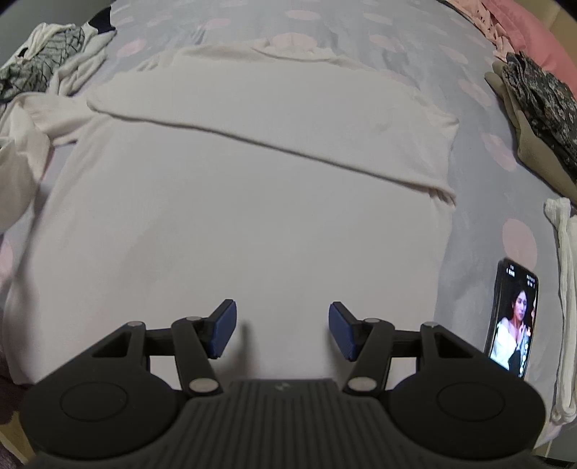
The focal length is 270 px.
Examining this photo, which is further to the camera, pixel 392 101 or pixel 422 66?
pixel 422 66

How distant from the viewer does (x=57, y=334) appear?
0.189 meters

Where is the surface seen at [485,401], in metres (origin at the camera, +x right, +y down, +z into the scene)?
(0.047, 0.036, 0.042)

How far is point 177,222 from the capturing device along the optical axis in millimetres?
232

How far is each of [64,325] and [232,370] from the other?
176 millimetres

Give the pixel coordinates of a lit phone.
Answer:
(514, 317)

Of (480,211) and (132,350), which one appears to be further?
(480,211)

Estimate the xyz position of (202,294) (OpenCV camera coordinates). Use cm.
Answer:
(-6.5, 4.0, 21.1)

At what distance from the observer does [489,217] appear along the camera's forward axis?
0.246 meters

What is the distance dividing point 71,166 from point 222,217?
227mm

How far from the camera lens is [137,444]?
0.035 meters

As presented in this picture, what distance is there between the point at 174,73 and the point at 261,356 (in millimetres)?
386

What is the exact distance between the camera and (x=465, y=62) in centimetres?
38.8

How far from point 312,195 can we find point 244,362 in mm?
155

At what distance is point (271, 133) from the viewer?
0.271 metres

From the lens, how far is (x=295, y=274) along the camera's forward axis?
0.719ft

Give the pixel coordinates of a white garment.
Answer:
[566,288]

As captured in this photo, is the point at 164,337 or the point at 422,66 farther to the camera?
the point at 422,66

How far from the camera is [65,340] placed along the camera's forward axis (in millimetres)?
188
